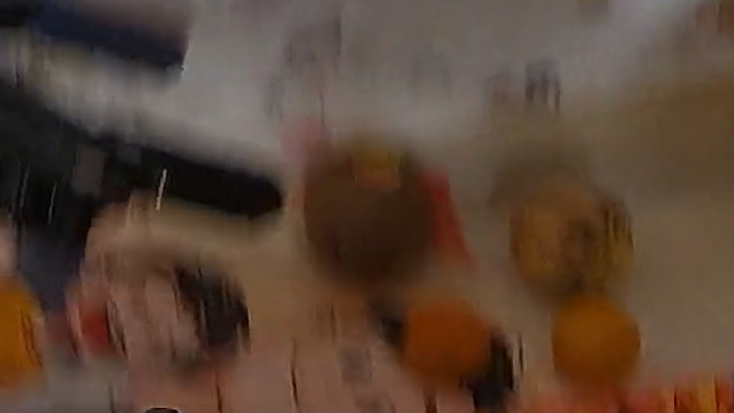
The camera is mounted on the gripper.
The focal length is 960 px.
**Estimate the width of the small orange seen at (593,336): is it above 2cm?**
yes

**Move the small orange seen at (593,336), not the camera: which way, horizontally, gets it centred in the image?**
left

